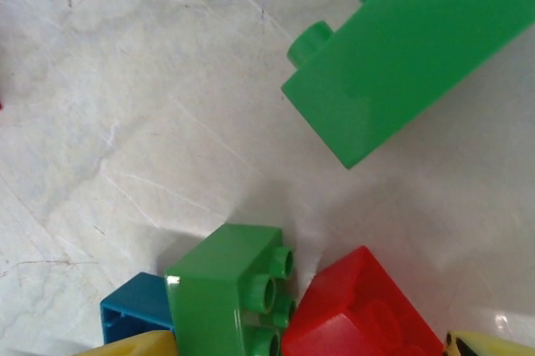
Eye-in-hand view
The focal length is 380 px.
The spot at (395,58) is 3.2cm above the work surface.
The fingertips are 2.4cm off the work surface.
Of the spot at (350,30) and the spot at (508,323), the spot at (508,323) is lower.
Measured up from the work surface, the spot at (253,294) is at 2.7cm.
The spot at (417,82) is 3.2cm above the work surface.
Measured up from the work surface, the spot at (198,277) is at 3.1cm.
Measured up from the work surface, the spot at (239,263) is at 2.3cm.
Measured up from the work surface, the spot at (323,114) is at 3.2cm.
